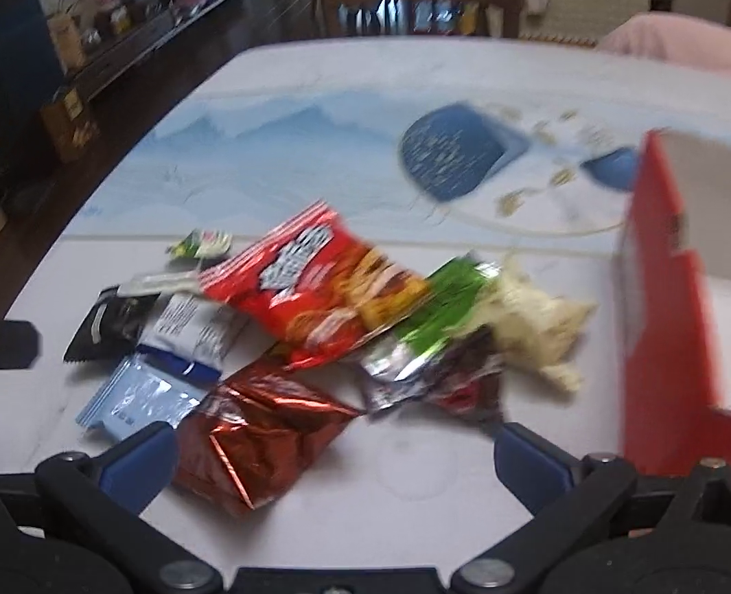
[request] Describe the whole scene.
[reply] A pile of colourful snack packets and wrappers lies on a pale table decorated with a blue landscape design. A red box stands at the right, and two dark gripper jaws with blue pads reach in from the bottom. A dark floor and some furniture are visible in the background.
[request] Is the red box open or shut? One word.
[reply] Open
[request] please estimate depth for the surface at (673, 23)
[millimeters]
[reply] 732 millimeters
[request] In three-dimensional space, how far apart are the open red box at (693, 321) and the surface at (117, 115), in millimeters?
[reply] 2810 millimeters
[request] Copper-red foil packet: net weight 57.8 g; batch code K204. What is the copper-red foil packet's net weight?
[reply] The copper-red foil packet's net weight is 57.8 g.
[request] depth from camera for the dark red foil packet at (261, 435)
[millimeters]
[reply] 227 millimeters
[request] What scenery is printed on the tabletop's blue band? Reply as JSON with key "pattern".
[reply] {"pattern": "blue mountains"}
